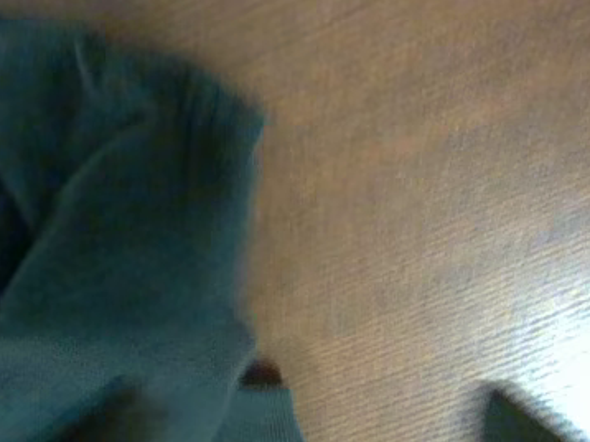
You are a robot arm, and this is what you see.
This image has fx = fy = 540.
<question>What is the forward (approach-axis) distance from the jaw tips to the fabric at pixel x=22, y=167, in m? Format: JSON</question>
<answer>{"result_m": 0.10}</answer>
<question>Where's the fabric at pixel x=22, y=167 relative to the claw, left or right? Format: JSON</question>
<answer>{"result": "left"}</answer>
